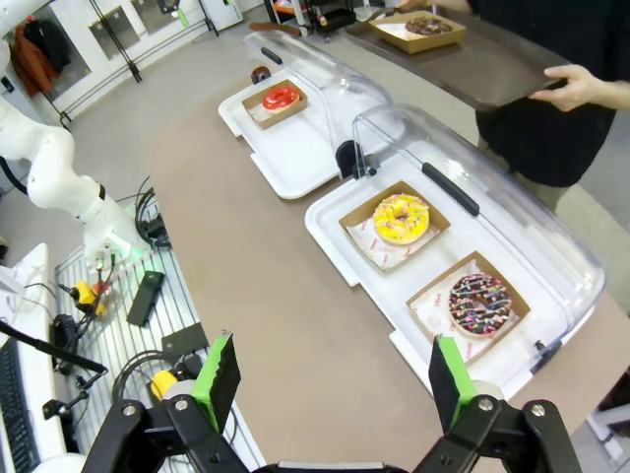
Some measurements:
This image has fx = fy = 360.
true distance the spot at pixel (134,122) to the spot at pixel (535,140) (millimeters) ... 3022
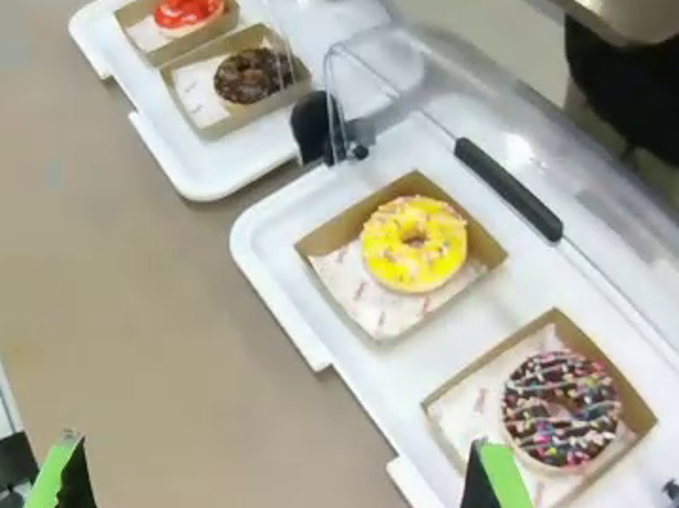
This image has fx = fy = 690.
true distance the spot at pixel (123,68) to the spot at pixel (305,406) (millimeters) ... 515
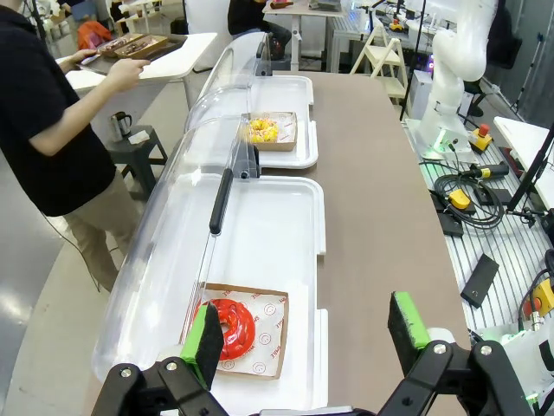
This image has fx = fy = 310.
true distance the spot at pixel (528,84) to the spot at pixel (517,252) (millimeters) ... 3246
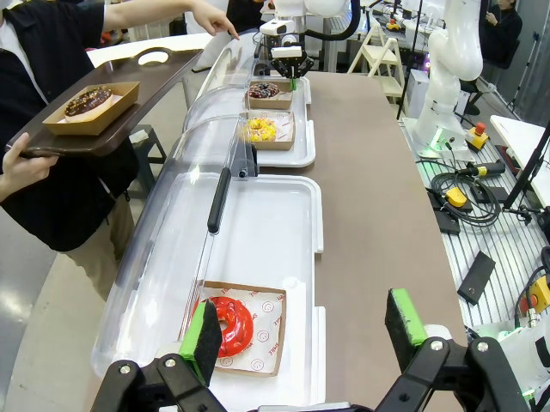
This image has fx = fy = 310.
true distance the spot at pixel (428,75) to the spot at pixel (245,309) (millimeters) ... 2309
